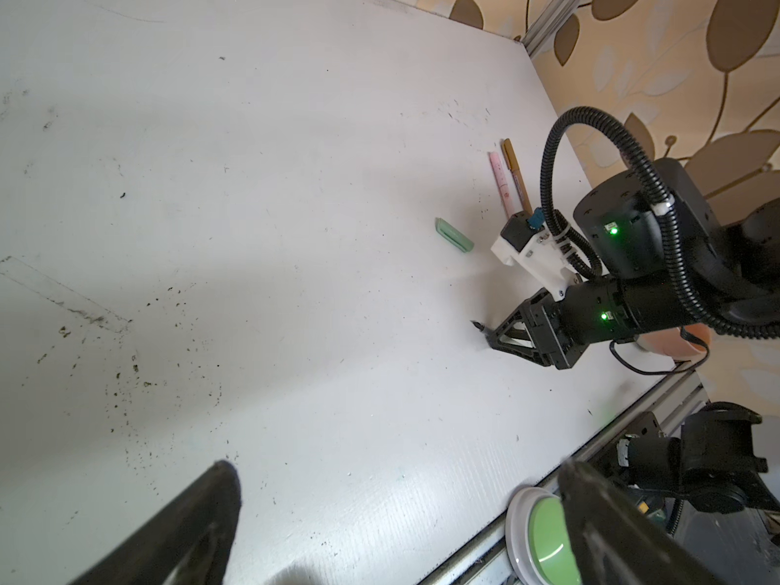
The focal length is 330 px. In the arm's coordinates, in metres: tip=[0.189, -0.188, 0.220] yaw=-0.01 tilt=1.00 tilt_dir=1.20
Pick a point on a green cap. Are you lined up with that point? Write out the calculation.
Green cap: at (551, 550)
Going straight down, the gripper lands at: (272, 468)
Offset right in the picture ≈ 0.260 m
Offset up in the picture ≈ -0.068 m
Picture right, in the arm's axes = (cos(yaw), sin(yaw)) = (cos(-0.01), sin(-0.01)) = (1.000, -0.010)
Picture up, in the arm's axes = (-sin(yaw), cos(yaw)) = (0.010, 1.000)
Move = offset right × picture right + offset up × picture up = 0.260 × (1.000, -0.010) + (-0.068) × (0.010, 1.000) = (0.259, -0.071) m
Goal = tip + move = (0.189, -0.188) + (0.259, -0.071) = (0.448, -0.259) m
Distance to move = √(0.259² + (-0.071)²) = 0.269 m
Lined up (within 0.02 m)? 0.269 ≥ 0.02, so no
